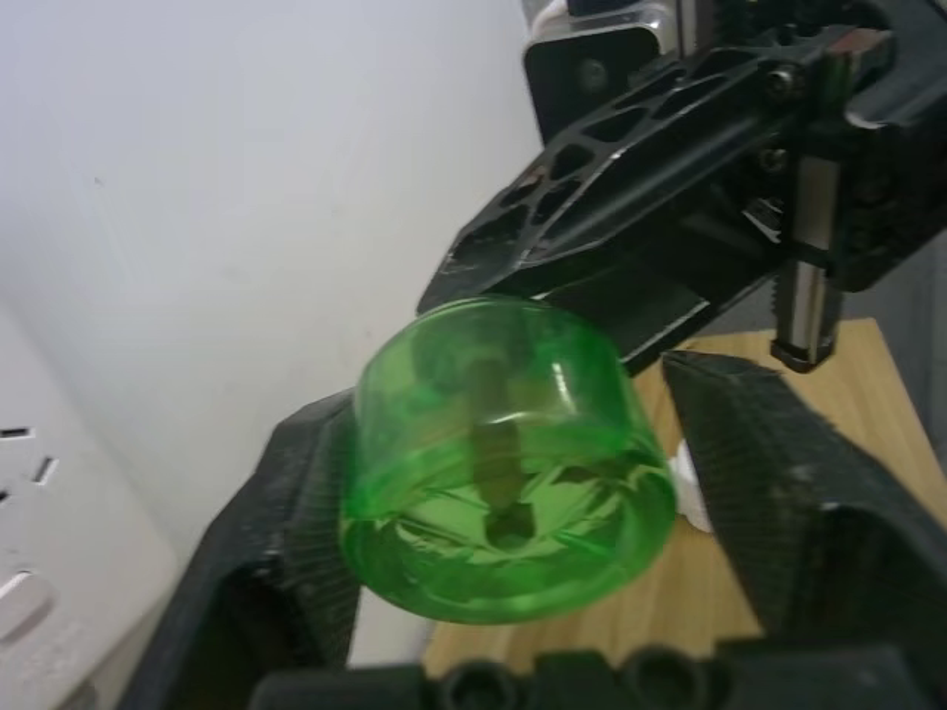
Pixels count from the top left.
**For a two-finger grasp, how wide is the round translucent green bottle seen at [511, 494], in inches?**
About 1.7in, judging by the image.

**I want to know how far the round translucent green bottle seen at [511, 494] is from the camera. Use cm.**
The depth is 8.1cm.

